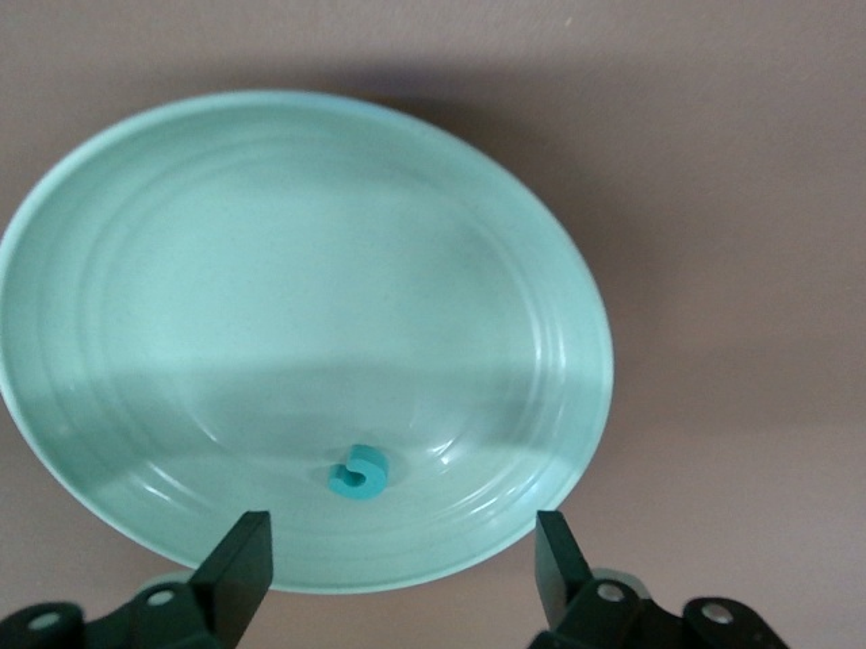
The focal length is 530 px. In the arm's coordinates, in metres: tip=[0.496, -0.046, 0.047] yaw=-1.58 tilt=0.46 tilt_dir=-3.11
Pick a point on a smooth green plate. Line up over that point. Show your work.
Smooth green plate: at (260, 283)
Spot straight below the gripper: (407, 424)
Gap right in the image ≈ -0.046 m
Gap up in the image ≈ 0.062 m
Image right, in the arm's axes = (cos(yaw), sin(yaw)) = (cos(-1.58), sin(-1.58)) = (-0.009, -1.000)
Image up, in the arm's axes = (-sin(yaw), cos(yaw)) = (1.000, -0.009)
Move = gap right · image right + gap up · image up = -0.046 · (-0.009, -1.000) + 0.062 · (1.000, -0.009) = (0.062, 0.045) m
Target = tip + move = (0.496, -0.046) + (0.062, 0.045) = (0.558, -0.001) m
Length of the move = √(0.062² + 0.045²) = 0.077 m
Lined up before moving (within 0.02 m)? 0.077 ≥ 0.02, so no
